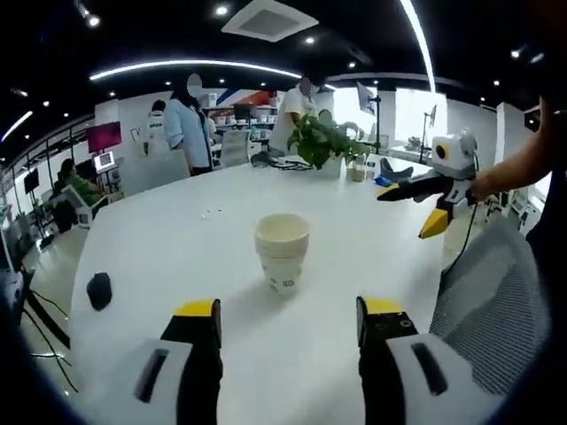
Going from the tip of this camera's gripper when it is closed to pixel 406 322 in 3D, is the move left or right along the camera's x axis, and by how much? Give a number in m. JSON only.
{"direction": "right", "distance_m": 0.060}

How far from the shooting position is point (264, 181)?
861mm

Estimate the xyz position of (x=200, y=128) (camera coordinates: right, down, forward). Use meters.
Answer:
(-0.684, -0.662, 1.265)

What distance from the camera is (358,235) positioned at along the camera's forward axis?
0.428m

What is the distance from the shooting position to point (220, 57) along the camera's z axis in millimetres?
2763

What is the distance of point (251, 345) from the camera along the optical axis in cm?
19.4

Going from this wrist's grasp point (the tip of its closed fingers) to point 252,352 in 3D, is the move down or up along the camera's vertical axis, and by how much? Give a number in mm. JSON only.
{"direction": "down", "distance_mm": 125}

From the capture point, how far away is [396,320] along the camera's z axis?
7.1cm

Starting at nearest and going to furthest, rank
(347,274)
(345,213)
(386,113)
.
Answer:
(347,274) → (345,213) → (386,113)

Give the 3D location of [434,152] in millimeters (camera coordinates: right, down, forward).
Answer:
(247, -101, 232)

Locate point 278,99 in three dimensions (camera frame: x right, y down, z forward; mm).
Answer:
(-302, -3882, 5619)

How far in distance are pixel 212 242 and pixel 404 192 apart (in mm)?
415

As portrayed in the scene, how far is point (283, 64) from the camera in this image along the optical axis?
3.696 meters

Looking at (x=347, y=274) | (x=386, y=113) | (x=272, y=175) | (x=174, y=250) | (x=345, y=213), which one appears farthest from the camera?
(x=386, y=113)

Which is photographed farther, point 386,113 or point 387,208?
point 386,113

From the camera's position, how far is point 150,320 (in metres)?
0.201

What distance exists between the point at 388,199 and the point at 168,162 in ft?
3.600

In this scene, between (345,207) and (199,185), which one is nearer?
(345,207)

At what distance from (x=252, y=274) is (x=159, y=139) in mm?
2230

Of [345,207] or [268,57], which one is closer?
[345,207]

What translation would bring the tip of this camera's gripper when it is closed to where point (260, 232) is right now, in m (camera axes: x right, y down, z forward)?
(-0.033, -0.024, 0.124)

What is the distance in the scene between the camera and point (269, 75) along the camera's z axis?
4.575m

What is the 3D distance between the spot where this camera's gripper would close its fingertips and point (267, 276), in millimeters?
148

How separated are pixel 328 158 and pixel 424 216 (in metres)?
0.510

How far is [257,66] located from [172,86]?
7.462 feet

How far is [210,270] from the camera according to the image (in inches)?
12.71

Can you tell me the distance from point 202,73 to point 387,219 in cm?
521.6
